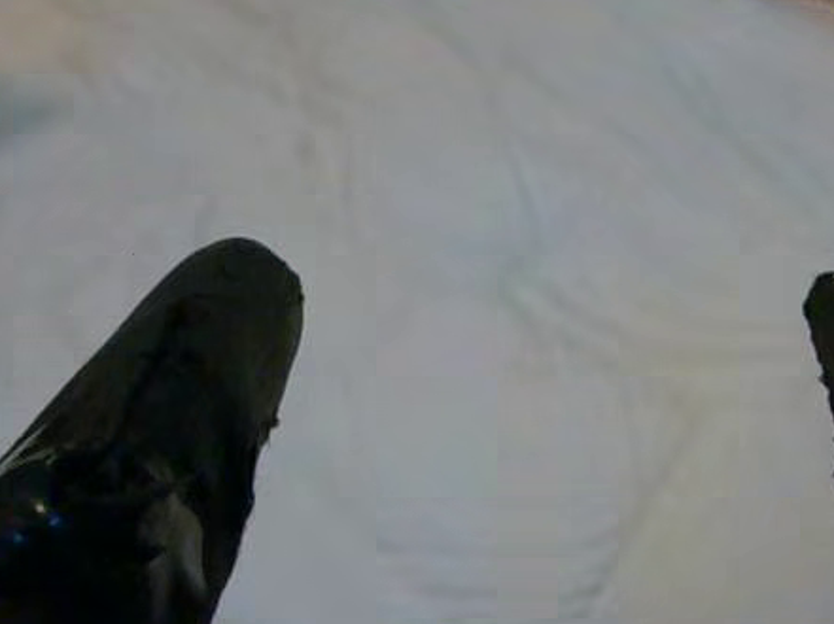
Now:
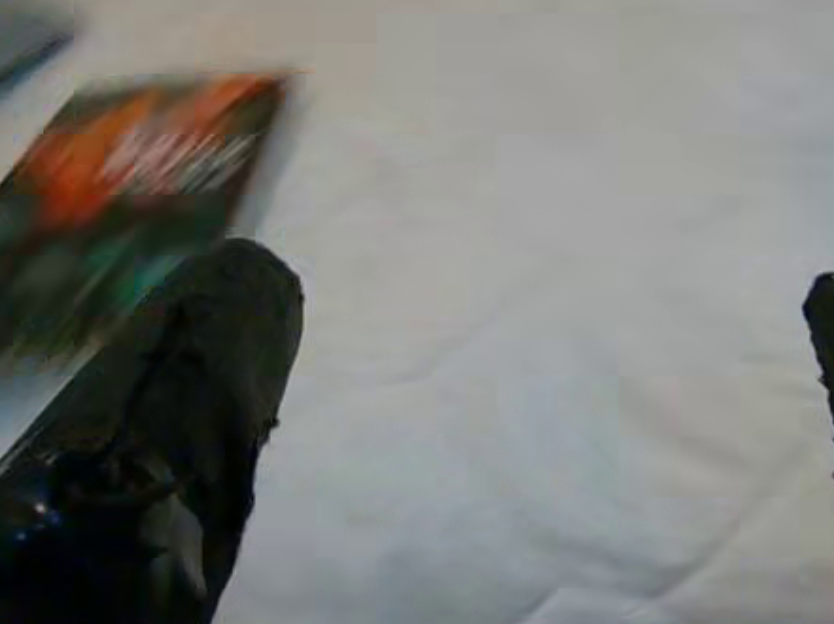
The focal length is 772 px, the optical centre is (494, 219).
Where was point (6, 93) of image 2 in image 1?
out of view
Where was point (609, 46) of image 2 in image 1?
[278, 133]
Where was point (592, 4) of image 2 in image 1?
[269, 81]
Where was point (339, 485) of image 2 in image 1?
out of view
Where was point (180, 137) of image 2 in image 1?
out of view
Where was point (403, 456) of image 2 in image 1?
out of view
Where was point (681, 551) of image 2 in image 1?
out of view
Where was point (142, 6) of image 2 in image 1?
out of view
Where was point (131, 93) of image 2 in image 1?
out of view
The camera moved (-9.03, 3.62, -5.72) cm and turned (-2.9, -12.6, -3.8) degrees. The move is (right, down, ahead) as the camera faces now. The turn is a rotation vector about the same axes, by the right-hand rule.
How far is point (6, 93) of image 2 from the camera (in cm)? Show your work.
Same point in image 1: out of view, so can't triangulate
Estimated depth ≈ 49.3 cm
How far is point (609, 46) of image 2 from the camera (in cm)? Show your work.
Same point in image 1: (278, 133)
Lens distortion: small
Without the rotation = (278, 133) rotated by (2.9, 12.6, 3.8) degrees = (459, 89)
Disparity in x = 459 − 609 = -150 px
Pixels from centre = 459 − 494 = -35 px
Depth = (focal length × move right − pixels from centre × move ahead) / disparity = (772 × (-9.03) − (-35) × (-5.72)) / (-150) = (-6971.16 − 200.2) / (-150) = -7171.36 / (-150) = 47.8 cm
